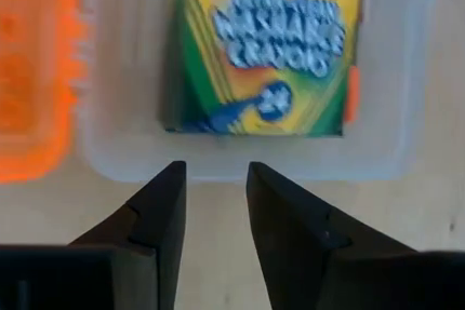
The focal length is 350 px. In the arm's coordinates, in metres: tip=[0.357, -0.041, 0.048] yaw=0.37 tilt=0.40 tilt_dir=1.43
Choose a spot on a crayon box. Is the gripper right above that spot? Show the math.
Crayon box: at (290, 24)
Going straight down, the gripper lands at: (188, 161)
Offset right in the picture ≈ 0.030 m
Offset up in the picture ≈ 0.053 m
Picture right, in the arm's axes = (cos(yaw), sin(yaw)) = (cos(0.37), sin(0.37)) = (0.932, 0.362)
Picture up, in the arm's axes = (-sin(yaw), cos(yaw)) = (-0.362, 0.932)
Move = offset right * picture right + offset up * picture up = 0.030 * (0.932, 0.362) + 0.053 * (-0.362, 0.932) = (0.009, 0.060) m
Goal = tip + move = (0.357, -0.041) + (0.009, 0.060) = (0.366, 0.019) m
Length of the move = sqrt(0.009^2 + 0.060^2) = 0.061 m
Lined up (within 0.02 m)? 0.061 >= 0.02, so no
